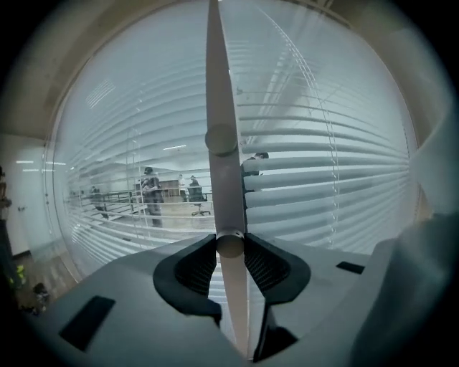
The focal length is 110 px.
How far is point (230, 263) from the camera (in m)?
0.094
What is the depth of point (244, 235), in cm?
9.2
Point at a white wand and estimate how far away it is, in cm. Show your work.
Position in the image: (221, 107)
Opposite edges: (211, 179), (241, 176)
Size in pixels = sqrt((241 - 211)^2 + (179 - 176)^2) = 30 px
True size ≈ 2.7 cm
Distance = focal length * true size / size in pixels = 110 * 2.7 / 30 = 9.9 cm
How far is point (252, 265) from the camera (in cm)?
8.3
